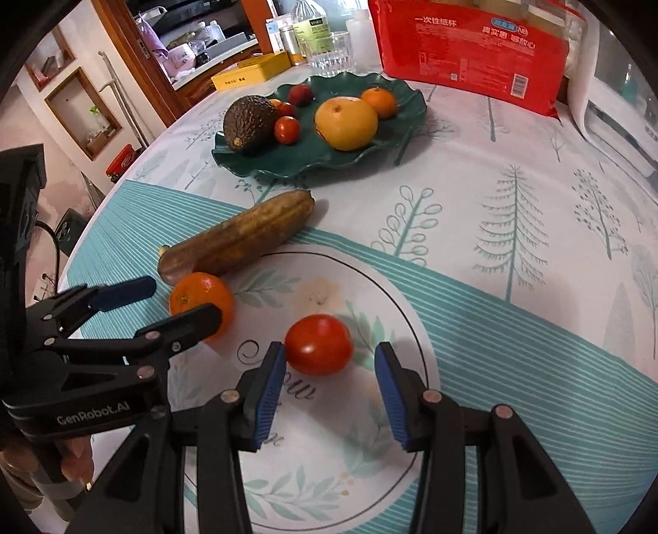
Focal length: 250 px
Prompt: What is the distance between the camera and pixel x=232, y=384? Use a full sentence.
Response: The estimated depth of pixel x=232, y=384 from the camera is 5.6 inches.

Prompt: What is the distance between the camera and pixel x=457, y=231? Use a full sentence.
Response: The estimated depth of pixel x=457, y=231 from the camera is 6.2 inches.

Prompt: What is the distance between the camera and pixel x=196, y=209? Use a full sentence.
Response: The estimated depth of pixel x=196, y=209 from the camera is 8.9 inches.

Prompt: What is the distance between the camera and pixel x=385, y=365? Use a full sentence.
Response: The estimated depth of pixel x=385, y=365 from the camera is 4.0 inches.

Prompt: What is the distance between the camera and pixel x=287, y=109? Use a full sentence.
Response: The estimated depth of pixel x=287, y=109 from the camera is 9.4 inches.

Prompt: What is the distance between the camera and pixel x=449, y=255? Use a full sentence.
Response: The estimated depth of pixel x=449, y=255 from the camera is 6.0 inches.

